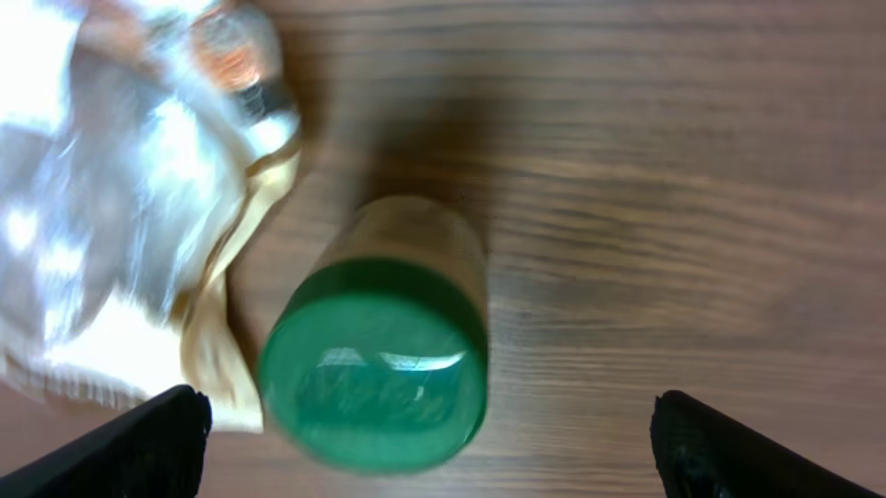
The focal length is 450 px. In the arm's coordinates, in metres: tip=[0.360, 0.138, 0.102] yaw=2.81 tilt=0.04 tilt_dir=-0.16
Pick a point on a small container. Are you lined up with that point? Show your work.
Small container: pixel (374, 361)
Where the gripper would land: (440, 373)
Offset right in the picture ≈ -0.016 m
Offset up in the picture ≈ 0.002 m
Picture right, in the arm's axes = (cos(yaw), sin(yaw)) = (cos(2.81), sin(2.81)) = (-0.946, 0.326)
Picture up, in the arm's axes = (-sin(yaw), cos(yaw)) = (-0.326, -0.946)
Move = offset right × picture right + offset up × picture up = -0.016 × (-0.946, 0.326) + 0.002 × (-0.326, -0.946) = (0.014, -0.007) m
Target = tip + move = (0.360, 0.138) + (0.014, -0.007) = (0.374, 0.131) m
Distance to move = √(0.014² + (-0.007)²) = 0.016 m
Lined up (within 0.02 m)? 0.016 < 0.02, so yes
